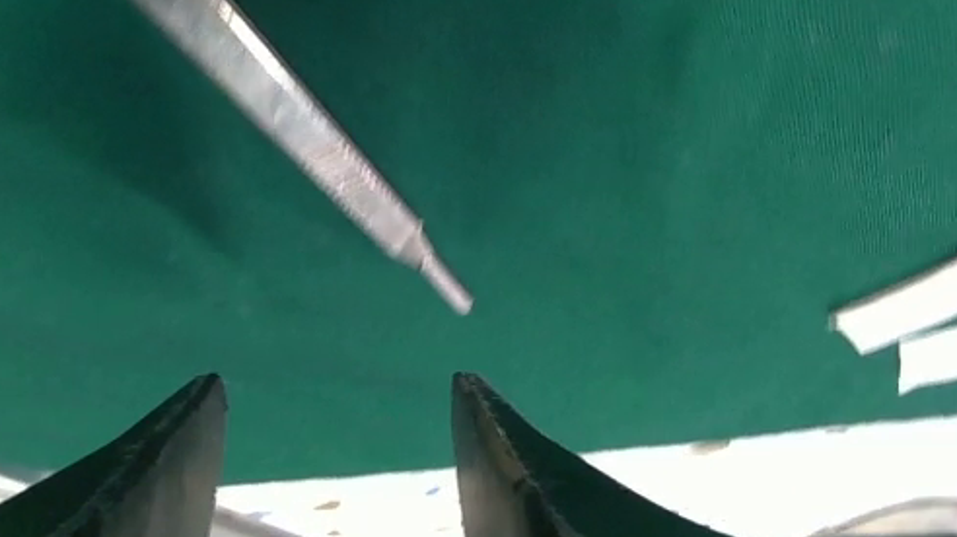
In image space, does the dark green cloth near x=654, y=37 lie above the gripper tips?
yes
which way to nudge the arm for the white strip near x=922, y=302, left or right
right
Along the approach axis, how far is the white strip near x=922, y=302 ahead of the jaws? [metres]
0.038 metres
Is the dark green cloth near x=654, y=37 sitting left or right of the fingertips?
right
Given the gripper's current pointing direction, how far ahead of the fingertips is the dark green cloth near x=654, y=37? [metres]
0.026 metres
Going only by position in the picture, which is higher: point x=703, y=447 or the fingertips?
the fingertips
